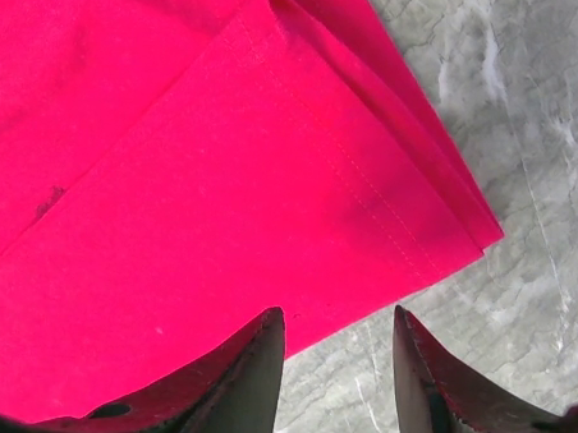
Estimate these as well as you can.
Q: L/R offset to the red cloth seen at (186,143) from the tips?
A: Left by 0.054 m.
